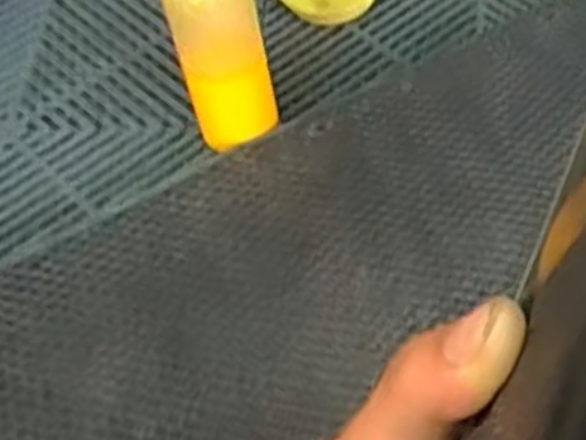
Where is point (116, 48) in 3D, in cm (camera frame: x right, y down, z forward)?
(-15.3, -15.2, 92.2)

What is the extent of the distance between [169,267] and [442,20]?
0.346 metres

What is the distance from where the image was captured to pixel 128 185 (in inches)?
31.98

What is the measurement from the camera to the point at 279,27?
0.892m

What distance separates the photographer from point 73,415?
0.675m

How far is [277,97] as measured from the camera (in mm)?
827

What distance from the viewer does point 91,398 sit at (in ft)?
2.222

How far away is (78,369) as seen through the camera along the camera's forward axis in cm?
69.1

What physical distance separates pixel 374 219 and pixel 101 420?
0.788 feet

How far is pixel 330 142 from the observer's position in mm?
801

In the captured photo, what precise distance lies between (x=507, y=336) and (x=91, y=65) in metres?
0.772

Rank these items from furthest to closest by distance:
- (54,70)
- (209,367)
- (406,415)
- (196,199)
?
(54,70)
(196,199)
(209,367)
(406,415)

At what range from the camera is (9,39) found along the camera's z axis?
3.077 feet

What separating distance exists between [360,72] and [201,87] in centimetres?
15.6

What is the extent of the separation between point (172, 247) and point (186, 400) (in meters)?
0.118

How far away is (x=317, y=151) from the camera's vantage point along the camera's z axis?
79.5 cm

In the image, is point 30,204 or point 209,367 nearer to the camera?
point 209,367

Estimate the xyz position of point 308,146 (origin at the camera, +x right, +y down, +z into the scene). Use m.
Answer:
(0.014, -0.059, 0.798)

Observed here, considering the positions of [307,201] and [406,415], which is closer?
[406,415]

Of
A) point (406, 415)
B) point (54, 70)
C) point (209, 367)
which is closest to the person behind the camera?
point (406, 415)

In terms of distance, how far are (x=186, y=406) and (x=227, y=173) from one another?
0.192 m

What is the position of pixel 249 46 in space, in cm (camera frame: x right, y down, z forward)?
(-3.1, -13.0, 75.6)

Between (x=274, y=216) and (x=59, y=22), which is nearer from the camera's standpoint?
(x=274, y=216)
